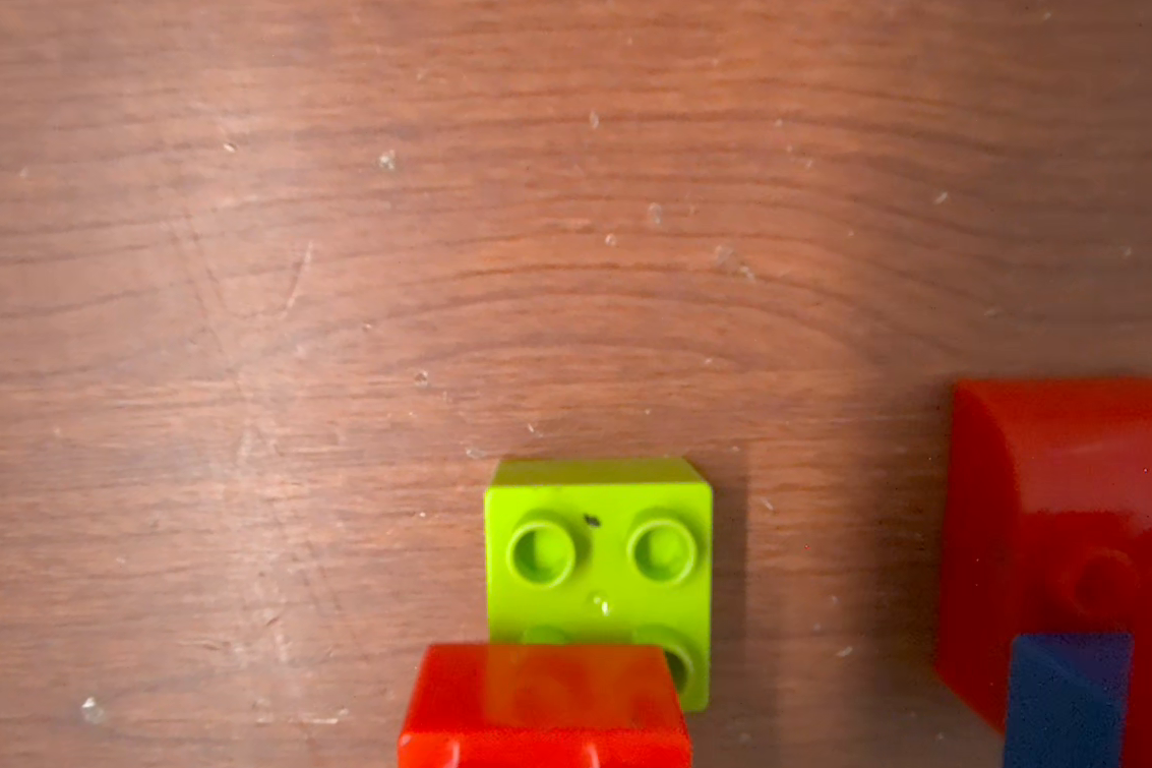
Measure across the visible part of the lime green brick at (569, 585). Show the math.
Real span ≈ 3.1 cm
Edges: (488, 585), (711, 585)
Span in pixels = 711 - 488 = 223 px
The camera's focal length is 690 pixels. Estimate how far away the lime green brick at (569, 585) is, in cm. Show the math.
Distance from the camera = focal length × real span / span in pixels = 690 × 3.1 / 223 = 9.6 cm
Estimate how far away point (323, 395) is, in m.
0.111
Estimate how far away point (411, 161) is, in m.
0.105
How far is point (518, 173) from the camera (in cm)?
10.5
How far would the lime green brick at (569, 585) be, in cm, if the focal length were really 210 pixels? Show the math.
Distance from the camera = focal length × real span / span in pixels = 210 × 3.1 / 223 = 2.9 cm
